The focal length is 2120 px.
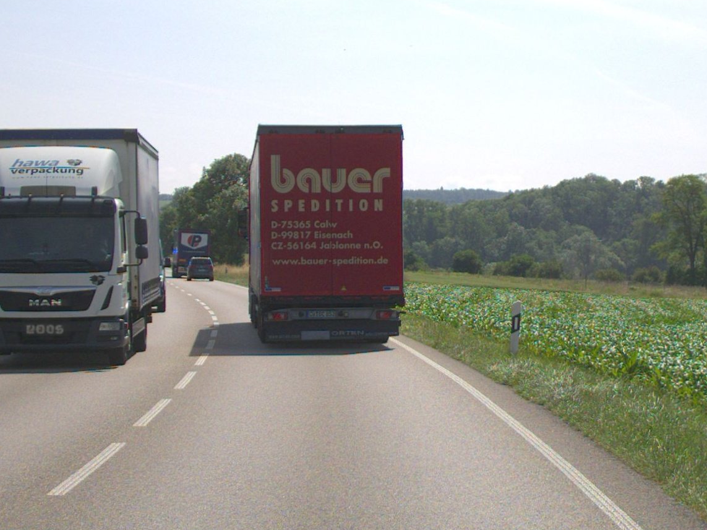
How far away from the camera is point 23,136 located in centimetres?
3367

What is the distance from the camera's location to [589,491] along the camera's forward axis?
46.6 feet

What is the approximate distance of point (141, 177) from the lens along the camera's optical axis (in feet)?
109

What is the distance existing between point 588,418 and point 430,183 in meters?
16.8

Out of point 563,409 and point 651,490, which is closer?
point 651,490

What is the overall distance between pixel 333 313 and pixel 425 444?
18.9m

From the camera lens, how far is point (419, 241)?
3631cm

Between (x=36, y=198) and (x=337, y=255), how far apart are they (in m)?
6.11

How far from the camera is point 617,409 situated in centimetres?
1962

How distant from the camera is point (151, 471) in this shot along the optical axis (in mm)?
15500

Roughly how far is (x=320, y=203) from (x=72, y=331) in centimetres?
621

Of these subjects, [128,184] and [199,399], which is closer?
[199,399]

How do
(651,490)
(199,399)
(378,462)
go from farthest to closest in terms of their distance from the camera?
(199,399) > (378,462) > (651,490)

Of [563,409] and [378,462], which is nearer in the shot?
[378,462]

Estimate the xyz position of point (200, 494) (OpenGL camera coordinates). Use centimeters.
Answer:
(-101, -151, -1407)

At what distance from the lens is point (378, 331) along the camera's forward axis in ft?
120

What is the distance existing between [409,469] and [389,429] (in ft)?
12.3

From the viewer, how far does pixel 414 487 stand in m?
14.5

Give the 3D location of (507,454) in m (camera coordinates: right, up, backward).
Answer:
(1.23, -1.50, -16.87)

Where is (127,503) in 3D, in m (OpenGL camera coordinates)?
(-1.43, -1.50, -13.48)

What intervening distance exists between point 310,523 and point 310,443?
551 cm

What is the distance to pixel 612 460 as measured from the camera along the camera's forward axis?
16.4 meters

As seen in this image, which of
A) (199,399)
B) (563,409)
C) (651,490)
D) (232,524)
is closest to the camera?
(232,524)
